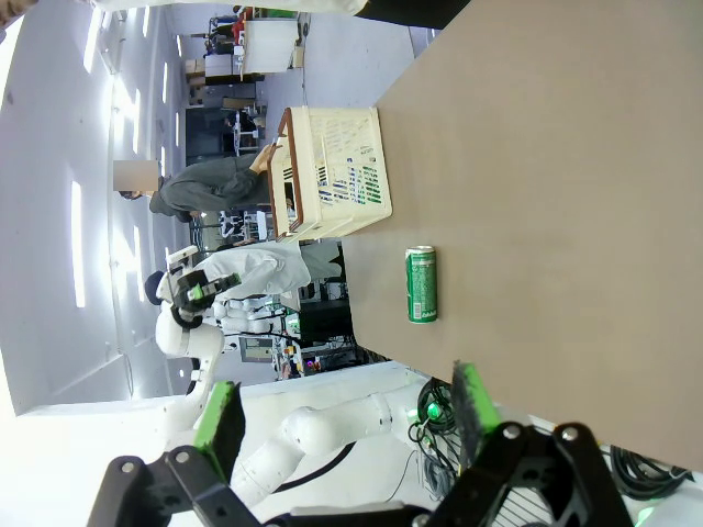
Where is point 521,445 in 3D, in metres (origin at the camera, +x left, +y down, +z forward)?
(-0.044, 0.045, 0.091)

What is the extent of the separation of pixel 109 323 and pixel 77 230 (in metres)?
0.997

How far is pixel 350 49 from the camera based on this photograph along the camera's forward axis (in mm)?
2979

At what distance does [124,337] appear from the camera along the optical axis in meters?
3.678

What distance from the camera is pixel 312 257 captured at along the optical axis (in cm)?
209.1

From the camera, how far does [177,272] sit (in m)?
0.868

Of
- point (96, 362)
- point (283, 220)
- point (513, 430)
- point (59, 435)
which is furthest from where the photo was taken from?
point (96, 362)

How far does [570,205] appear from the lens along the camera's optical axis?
0.386 meters

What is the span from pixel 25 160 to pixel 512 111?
9.318 ft

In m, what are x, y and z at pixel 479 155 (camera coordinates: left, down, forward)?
(-0.181, -0.166, 0.530)

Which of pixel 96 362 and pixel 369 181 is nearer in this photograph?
pixel 369 181

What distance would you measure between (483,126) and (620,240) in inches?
10.26

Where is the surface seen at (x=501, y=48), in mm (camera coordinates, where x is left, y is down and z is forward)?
(-194, -290, 437)

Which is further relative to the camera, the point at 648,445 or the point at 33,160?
the point at 33,160

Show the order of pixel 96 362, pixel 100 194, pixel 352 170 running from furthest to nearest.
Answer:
pixel 100 194, pixel 96 362, pixel 352 170

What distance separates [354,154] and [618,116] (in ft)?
1.900

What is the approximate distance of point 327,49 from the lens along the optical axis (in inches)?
141.64

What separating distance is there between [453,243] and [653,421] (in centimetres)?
41.2

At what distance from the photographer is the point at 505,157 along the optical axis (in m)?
0.475

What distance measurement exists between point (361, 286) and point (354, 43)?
8.651ft

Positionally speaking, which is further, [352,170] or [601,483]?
[352,170]

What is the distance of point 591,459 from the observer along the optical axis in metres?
0.081

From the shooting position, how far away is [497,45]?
44.3 cm
